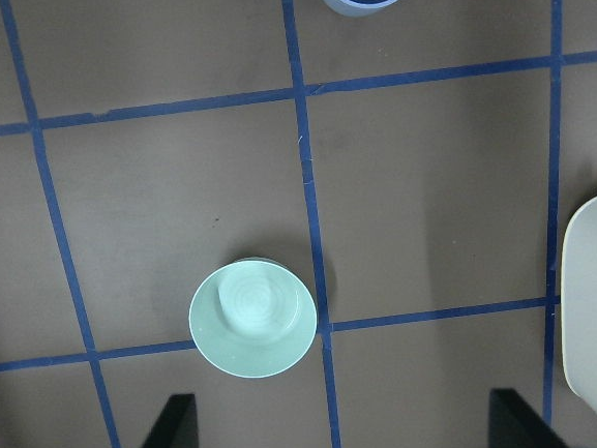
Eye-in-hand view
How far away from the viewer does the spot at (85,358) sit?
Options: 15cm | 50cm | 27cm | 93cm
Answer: 50cm
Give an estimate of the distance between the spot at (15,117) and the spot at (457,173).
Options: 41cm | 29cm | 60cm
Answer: 41cm
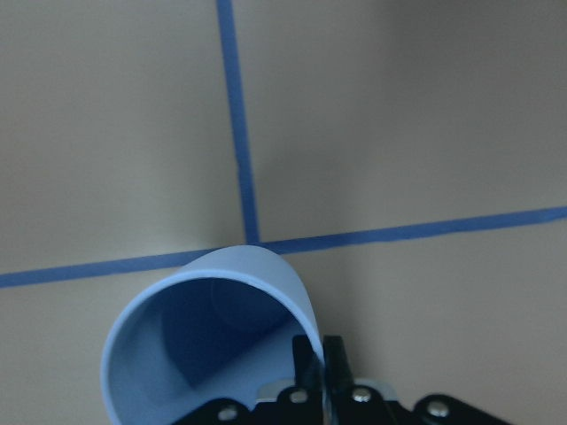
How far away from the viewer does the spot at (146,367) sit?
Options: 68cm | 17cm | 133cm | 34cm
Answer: 17cm
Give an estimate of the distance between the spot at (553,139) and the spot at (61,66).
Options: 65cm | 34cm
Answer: 34cm
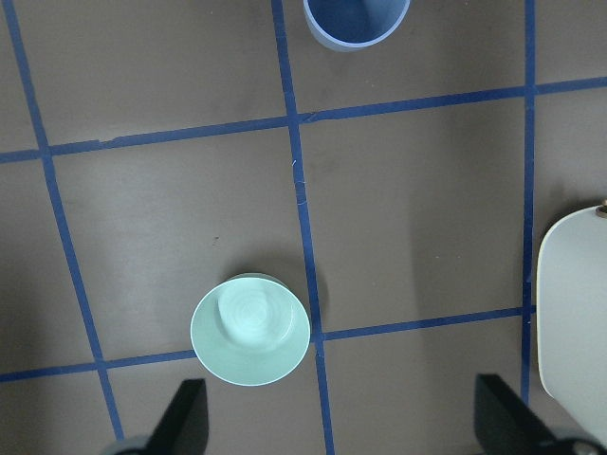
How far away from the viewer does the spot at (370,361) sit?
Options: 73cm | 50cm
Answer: 50cm
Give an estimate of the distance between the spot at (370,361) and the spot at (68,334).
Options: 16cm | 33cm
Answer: 33cm
